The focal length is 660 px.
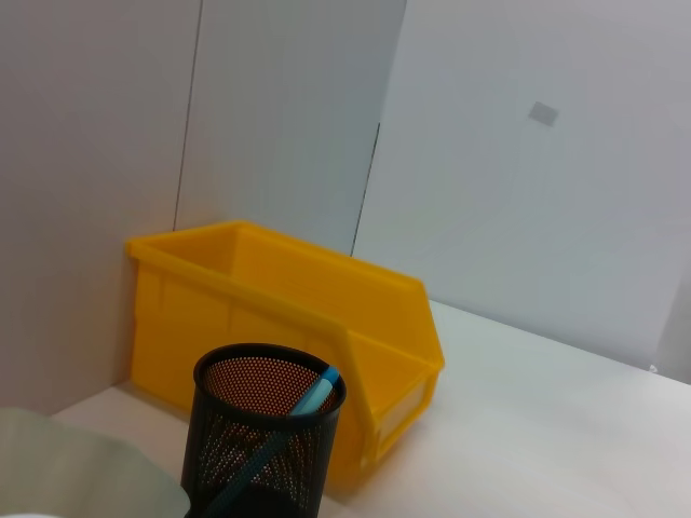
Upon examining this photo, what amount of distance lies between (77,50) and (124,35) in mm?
40

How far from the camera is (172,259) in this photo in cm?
46.7

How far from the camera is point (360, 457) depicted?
41.9cm

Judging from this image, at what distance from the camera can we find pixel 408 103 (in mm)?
848

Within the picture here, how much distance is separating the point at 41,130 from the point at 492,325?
0.604 m

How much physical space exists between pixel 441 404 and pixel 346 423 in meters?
0.206

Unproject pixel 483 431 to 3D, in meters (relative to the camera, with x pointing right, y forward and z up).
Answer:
(0.125, 0.568, -0.146)

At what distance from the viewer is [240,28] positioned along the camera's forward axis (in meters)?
0.530

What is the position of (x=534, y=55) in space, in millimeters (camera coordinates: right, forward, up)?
(232, 781, 243)

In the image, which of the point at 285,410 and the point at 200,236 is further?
the point at 200,236

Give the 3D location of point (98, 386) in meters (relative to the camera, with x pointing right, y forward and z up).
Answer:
(-0.183, 0.506, -0.096)

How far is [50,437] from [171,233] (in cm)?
19.9

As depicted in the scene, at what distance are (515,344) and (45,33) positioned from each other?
60.6cm

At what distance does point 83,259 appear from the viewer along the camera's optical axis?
45.2cm

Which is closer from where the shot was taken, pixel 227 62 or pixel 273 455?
pixel 273 455

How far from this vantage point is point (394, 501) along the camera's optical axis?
44.8 cm

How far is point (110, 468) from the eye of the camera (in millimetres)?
349

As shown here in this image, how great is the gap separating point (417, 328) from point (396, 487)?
12.6cm

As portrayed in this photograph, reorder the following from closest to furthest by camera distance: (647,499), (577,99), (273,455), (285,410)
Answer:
(273,455) → (285,410) → (647,499) → (577,99)

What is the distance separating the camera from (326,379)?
1.142 feet

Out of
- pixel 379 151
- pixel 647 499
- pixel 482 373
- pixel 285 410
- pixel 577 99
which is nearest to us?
pixel 285 410

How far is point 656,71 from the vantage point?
0.738 meters

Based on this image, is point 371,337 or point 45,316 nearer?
point 45,316
